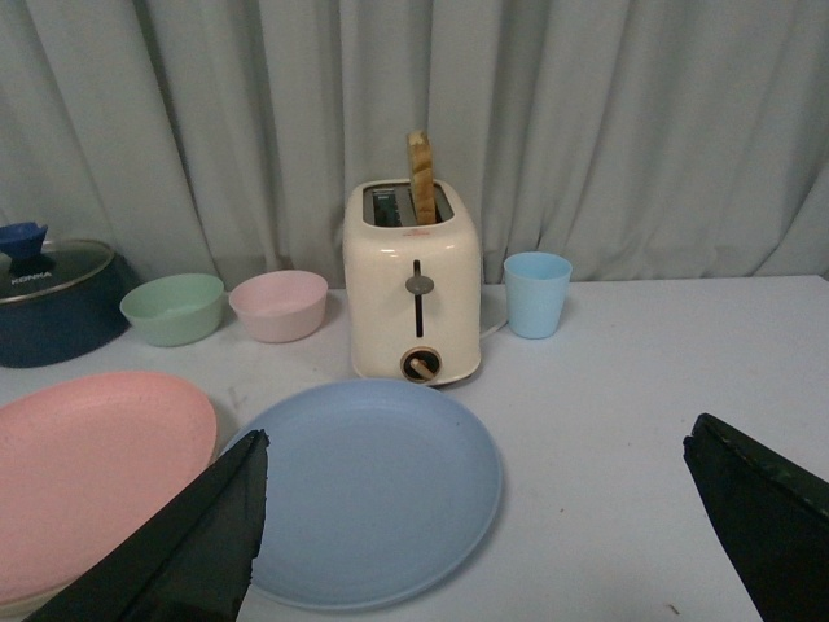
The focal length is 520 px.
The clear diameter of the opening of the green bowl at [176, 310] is 4 inches.
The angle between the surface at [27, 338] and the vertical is 6 deg.
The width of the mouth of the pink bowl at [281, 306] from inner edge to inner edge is 4 inches.
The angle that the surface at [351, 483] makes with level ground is 1 deg.
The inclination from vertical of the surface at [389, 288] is 4 deg.
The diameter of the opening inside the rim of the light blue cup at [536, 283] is 3 inches.
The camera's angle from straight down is 61 deg.
